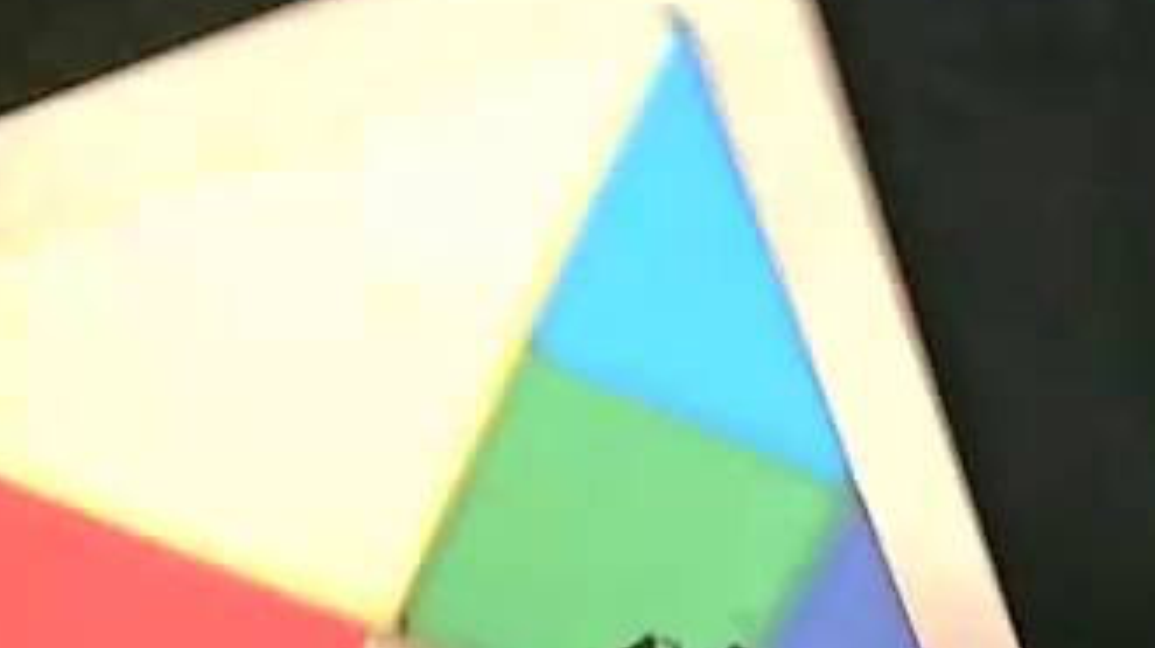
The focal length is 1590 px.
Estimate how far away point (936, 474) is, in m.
0.164
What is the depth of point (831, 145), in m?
0.148
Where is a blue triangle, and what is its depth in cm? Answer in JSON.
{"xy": [666, 306], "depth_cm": 15.5}
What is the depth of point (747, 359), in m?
0.158
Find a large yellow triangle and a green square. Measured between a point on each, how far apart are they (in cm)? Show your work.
Large yellow triangle: pixel (246, 369), depth ≈ 15.6 cm
Green square: pixel (607, 523), depth ≈ 16.5 cm
Difference in the image plane ≈ 3.7 cm
Depth difference = 16.5 - 15.6 = 0.9 cm
Straight-line distance = √(difference in the image plane² + depth difference²) = √(3.7² + 0.9²) = 3.8 cm
